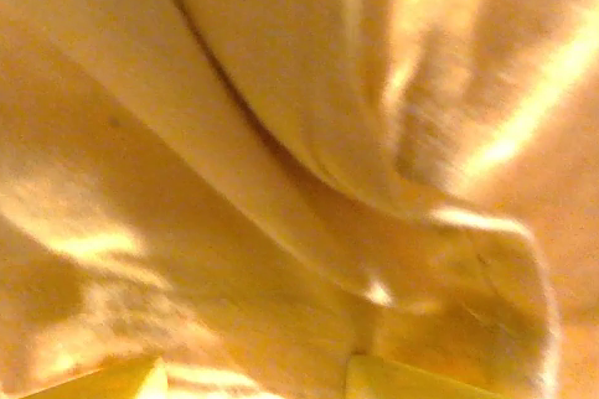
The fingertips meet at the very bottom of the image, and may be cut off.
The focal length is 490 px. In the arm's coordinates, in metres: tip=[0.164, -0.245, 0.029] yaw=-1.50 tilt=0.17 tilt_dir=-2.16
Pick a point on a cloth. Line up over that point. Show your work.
Cloth: at (256, 144)
Where the gripper would land: (249, 345)
Error right in the image: about 0.002 m
Error up in the image: about 0.043 m
Image right, in the arm's axes = (cos(yaw), sin(yaw)) = (cos(-1.50), sin(-1.50)) = (0.071, -0.997)
Image up, in the arm's axes = (-sin(yaw), cos(yaw)) = (0.997, 0.071)
Move = error right * image right + error up * image up = 0.002 * (0.071, -0.997) + 0.043 * (0.997, 0.071) = (0.043, 0.001) m
New position = tip + move = (0.164, -0.245) + (0.043, 0.001) = (0.207, -0.244) m
Distance to move = sqrt(0.043^2 + 0.001^2) = 0.043 m
Lined up to begin with (within 0.02 m)? 0.043 >= 0.02, so no
